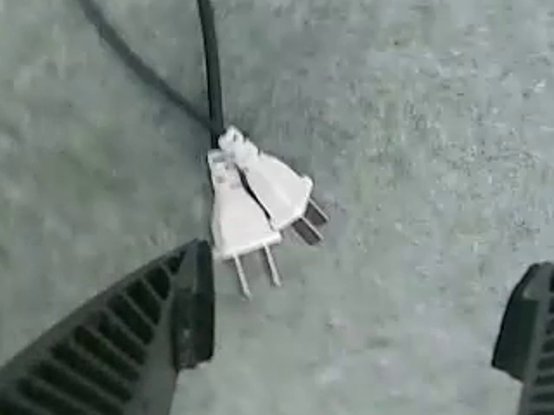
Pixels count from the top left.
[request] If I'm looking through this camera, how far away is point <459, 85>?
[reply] 333 mm
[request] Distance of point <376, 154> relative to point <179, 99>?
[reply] 86 mm
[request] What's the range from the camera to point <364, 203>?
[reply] 307 mm
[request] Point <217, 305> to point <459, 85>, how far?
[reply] 143 mm
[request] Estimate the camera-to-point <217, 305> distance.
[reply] 279 mm
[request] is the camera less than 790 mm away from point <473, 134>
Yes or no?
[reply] Yes
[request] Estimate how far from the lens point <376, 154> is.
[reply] 311 mm
